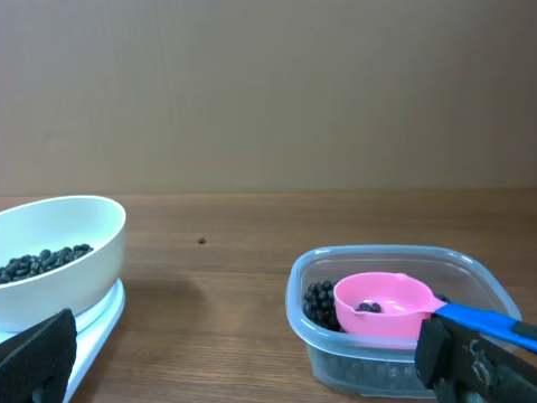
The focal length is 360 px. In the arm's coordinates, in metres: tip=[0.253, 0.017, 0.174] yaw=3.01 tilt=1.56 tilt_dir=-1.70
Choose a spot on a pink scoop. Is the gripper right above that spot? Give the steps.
Pink scoop: at (385, 302)
Where the gripper would land: below the image
Offset right in the image ~ 0.102 m
Offset up in the image ~ 0.172 m
Image right, in the arm's axes = (cos(yaw), sin(yaw)) = (cos(3.01), sin(3.01)) = (-0.991, 0.131)
Image up, in the arm's axes = (-sin(yaw), cos(yaw)) = (-0.131, -0.991)
Move = offset right * image right + offset up * image up = 0.102 * (-0.991, 0.131) + 0.172 * (-0.131, -0.991) = (-0.124, -0.157) m
Goal = tip + move = (0.253, 0.017) + (-0.124, -0.157) = (0.129, -0.140) m
Distance to move = sqrt((-0.124)**2 + (-0.157)**2) = 0.200 m
Lined up (within 0.02 m)? 0.200 >= 0.02, so no
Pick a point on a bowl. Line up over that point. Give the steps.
Bowl: at (34, 252)
Where the gripper would land: below the image
Offset right in the image ~ -0.256 m
Offset up in the image ~ 0.266 m
Image right, in the arm's axes = (cos(yaw), sin(yaw)) = (cos(3.01), sin(3.01)) = (-0.991, 0.131)
Image up, in the arm's axes = (-sin(yaw), cos(yaw)) = (-0.131, -0.991)
Move = offset right * image right + offset up * image up = -0.256 * (-0.991, 0.131) + 0.266 * (-0.131, -0.991) = (0.219, -0.297) m
Goal = tip + move = (0.253, 0.017) + (0.219, -0.297) = (0.472, -0.280) m
Distance to move = sqrt(0.219**2 + (-0.297)**2) = 0.369 m
Lined up already (within 0.02 m)? 0.369 >= 0.02, so no
